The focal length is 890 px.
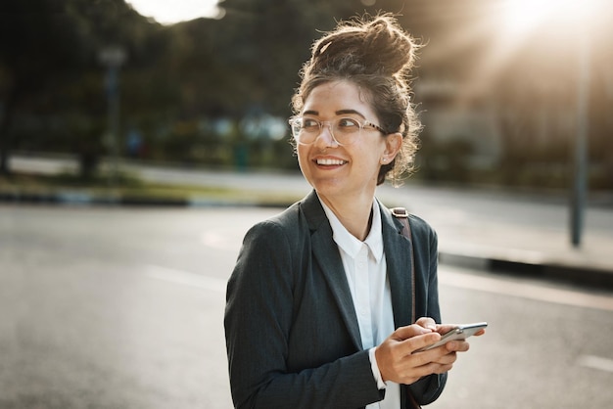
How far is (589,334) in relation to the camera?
23.0 ft

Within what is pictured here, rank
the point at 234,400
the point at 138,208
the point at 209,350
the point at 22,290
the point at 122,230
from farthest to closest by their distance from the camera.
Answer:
the point at 138,208 → the point at 122,230 → the point at 22,290 → the point at 209,350 → the point at 234,400

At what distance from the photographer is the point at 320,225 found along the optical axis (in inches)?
87.5

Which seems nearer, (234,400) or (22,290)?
(234,400)

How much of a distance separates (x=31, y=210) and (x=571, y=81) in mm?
15047

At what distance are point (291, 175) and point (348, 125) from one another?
2893 centimetres

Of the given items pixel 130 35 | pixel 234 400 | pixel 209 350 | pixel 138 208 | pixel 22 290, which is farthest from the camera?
pixel 130 35

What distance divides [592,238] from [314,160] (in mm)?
11338

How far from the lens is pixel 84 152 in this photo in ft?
76.7

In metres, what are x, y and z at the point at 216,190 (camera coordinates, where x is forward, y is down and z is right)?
(21.22, -0.34, -2.14)

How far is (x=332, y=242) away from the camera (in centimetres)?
222

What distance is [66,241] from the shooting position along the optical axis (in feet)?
38.9

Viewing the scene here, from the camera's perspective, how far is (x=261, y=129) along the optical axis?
50.1m

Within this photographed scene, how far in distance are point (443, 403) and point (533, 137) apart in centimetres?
2656

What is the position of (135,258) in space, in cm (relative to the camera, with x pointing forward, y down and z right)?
(1040, 64, -200)

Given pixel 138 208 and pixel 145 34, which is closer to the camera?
pixel 138 208

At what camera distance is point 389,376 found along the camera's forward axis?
2.06 m

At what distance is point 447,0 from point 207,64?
2419 centimetres

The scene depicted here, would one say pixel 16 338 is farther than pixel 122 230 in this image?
No

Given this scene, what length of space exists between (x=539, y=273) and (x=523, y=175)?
1563cm

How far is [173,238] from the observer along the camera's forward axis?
12422 mm

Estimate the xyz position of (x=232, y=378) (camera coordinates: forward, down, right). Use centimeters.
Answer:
(212, 41, -18)

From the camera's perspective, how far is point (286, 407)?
82.3 inches
